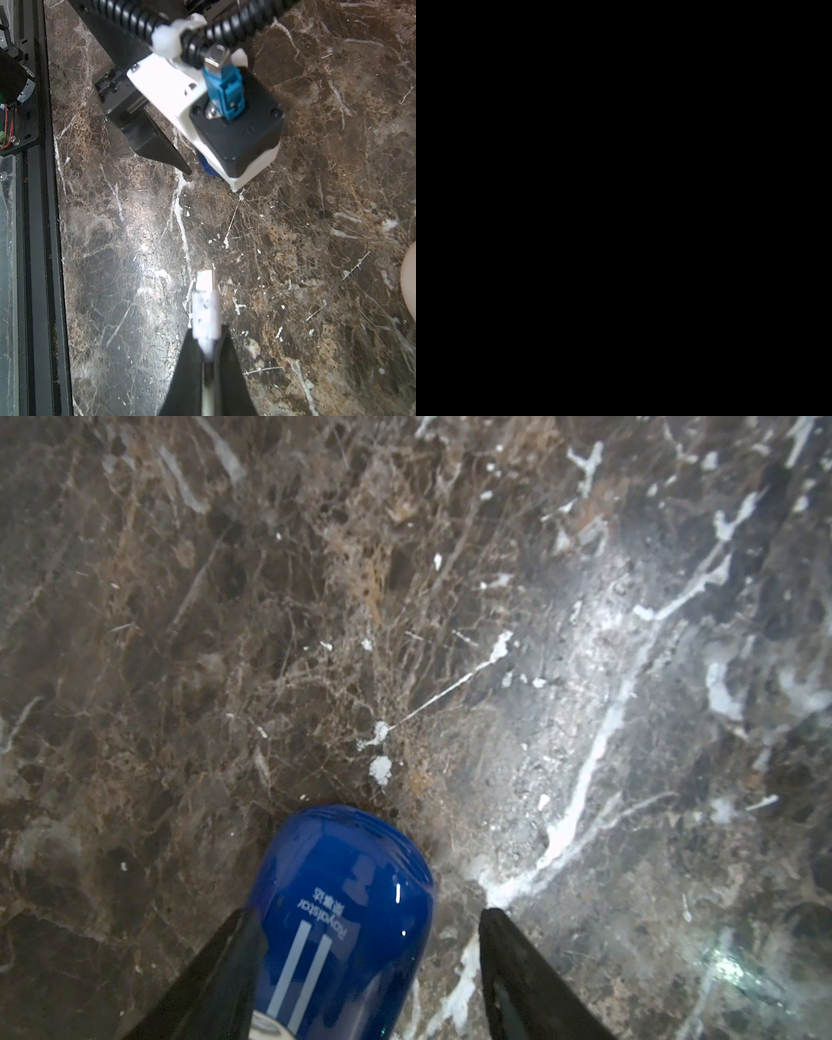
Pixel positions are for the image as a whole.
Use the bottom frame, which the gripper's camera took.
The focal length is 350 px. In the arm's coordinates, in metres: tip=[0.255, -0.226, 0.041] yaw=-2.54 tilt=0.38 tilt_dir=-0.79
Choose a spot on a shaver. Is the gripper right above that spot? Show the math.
Shaver: at (339, 868)
Going straight down, the gripper lands at: (368, 922)
Error right in the picture ~ -0.009 m
Error up in the picture ~ 0.012 m
Picture right, in the arm's axes = (cos(yaw), sin(yaw)) = (cos(-2.54), sin(-2.54)) = (-0.824, -0.566)
Picture up, in the arm's axes = (-sin(yaw), cos(yaw)) = (0.566, -0.824)
Move = error right * picture right + error up * picture up = -0.009 * (-0.824, -0.566) + 0.012 * (0.566, -0.824) = (0.014, -0.005) m
Goal = tip + move = (0.255, -0.226) + (0.014, -0.005) = (0.269, -0.231) m
Distance to move = sqrt(0.014**2 + (-0.005)**2) = 0.015 m
Lined up (within 0.02 m)? 0.015 < 0.02, so yes
